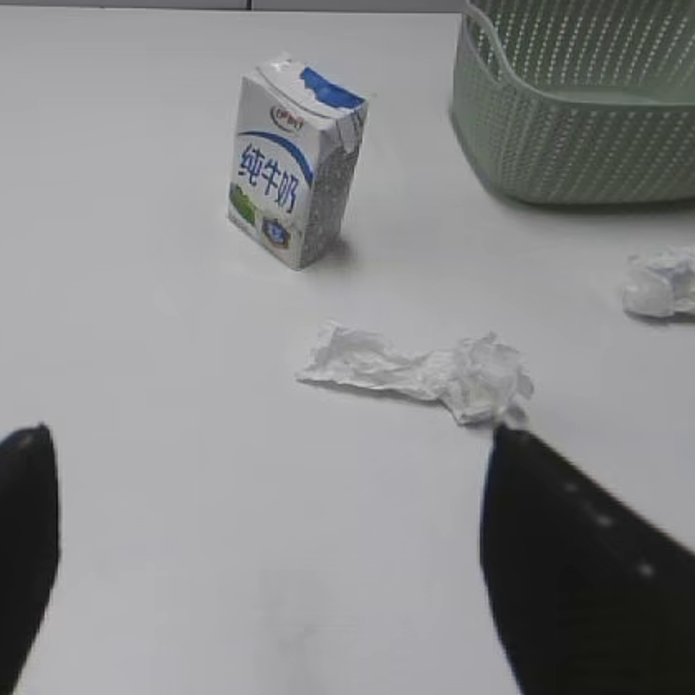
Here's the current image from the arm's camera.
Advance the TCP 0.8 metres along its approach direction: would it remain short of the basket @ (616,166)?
no
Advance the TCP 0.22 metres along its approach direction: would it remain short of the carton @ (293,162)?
yes
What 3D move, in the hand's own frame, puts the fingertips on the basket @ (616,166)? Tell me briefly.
It's 0.210 metres right, 0.043 metres down and 0.373 metres forward.
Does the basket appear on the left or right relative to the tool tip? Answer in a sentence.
To center on the basket, the arm must translate right.
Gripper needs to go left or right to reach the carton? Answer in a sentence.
Aligning the TCP with the carton requires a shift to the right.
